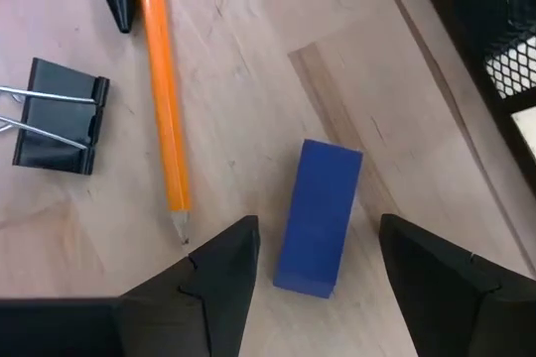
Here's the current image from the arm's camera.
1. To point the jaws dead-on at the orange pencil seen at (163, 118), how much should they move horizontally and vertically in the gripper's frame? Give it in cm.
5.2 cm to the left and 3.8 cm up.
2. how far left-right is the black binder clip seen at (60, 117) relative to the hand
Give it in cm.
8.2 cm to the left.
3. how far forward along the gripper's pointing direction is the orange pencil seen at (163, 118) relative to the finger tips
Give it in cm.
About 0.6 cm.
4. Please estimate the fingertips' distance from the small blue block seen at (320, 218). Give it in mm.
About 11 mm.
